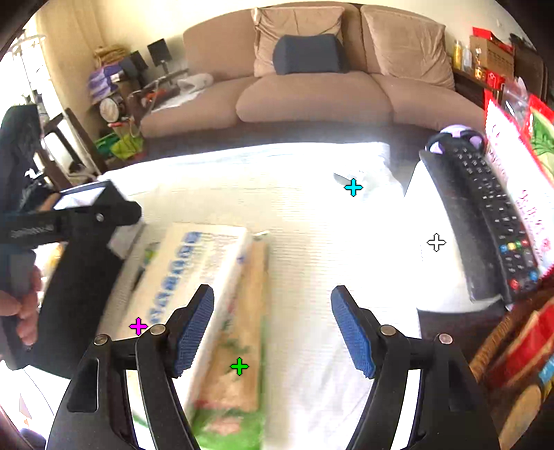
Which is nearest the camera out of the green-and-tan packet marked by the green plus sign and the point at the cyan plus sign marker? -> the green-and-tan packet marked by the green plus sign
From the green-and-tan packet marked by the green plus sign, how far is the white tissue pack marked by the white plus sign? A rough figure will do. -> 0.23 meters
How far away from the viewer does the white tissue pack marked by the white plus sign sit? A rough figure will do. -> 0.16 meters
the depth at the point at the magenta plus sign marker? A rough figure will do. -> 0.19 meters
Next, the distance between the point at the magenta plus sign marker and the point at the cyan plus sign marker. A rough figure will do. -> 0.34 meters
